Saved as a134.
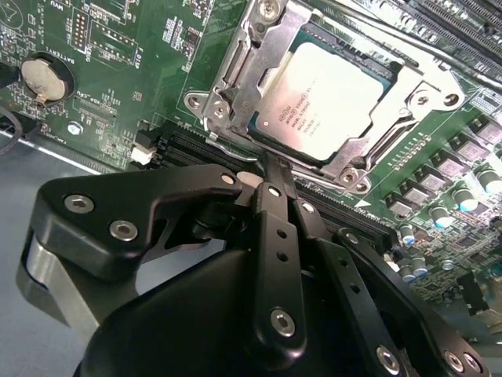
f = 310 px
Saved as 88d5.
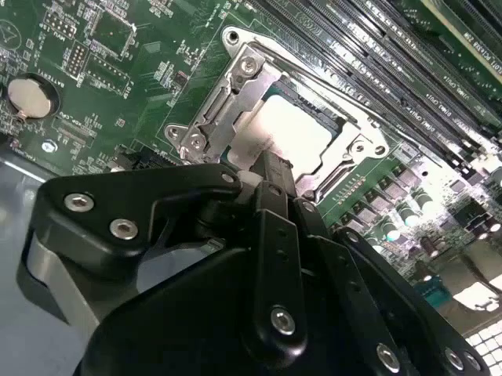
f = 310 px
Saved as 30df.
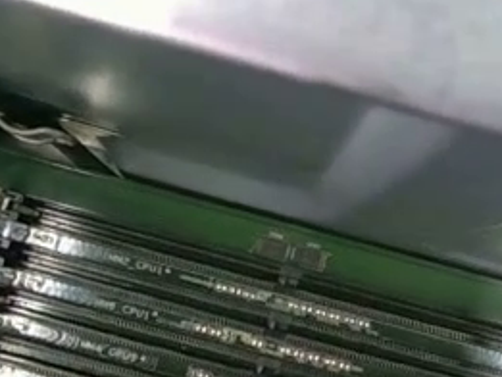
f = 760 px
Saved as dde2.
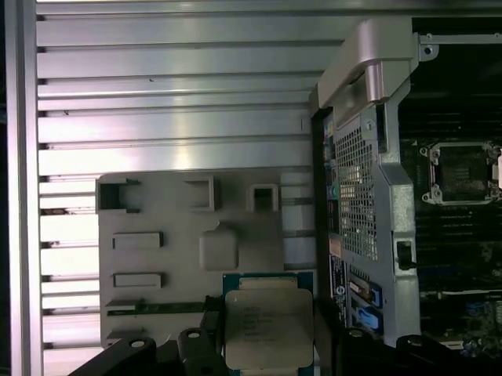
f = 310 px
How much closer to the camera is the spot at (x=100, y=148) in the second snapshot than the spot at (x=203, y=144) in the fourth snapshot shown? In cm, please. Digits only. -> 20.6
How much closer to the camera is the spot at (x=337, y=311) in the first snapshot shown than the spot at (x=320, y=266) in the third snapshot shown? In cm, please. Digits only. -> 10.1
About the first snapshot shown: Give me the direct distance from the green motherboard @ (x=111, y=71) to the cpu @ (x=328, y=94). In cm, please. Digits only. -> 9.9
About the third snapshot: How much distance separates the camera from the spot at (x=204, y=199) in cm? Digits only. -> 18.3
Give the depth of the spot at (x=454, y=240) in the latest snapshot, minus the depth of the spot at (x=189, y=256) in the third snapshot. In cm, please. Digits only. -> 18.7
